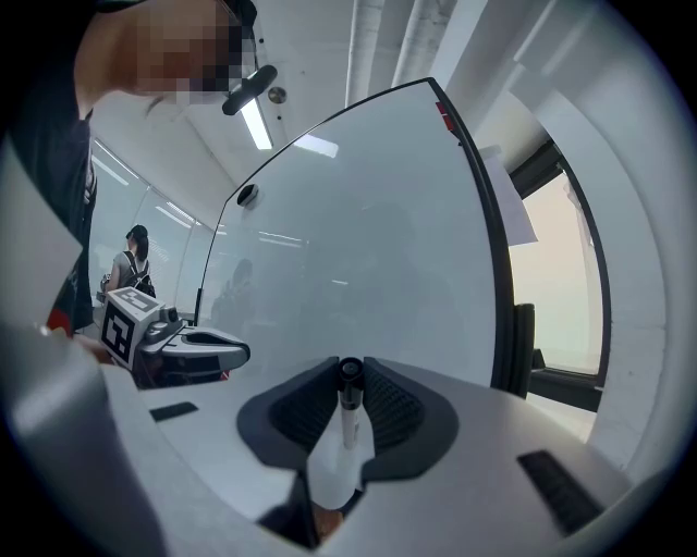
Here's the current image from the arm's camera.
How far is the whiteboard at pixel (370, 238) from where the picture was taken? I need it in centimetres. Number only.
24
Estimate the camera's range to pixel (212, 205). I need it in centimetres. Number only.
263
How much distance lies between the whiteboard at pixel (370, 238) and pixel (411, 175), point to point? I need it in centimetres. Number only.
12
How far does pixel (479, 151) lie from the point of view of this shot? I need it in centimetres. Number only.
17
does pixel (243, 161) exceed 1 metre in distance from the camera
yes
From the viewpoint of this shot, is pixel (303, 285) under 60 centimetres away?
yes
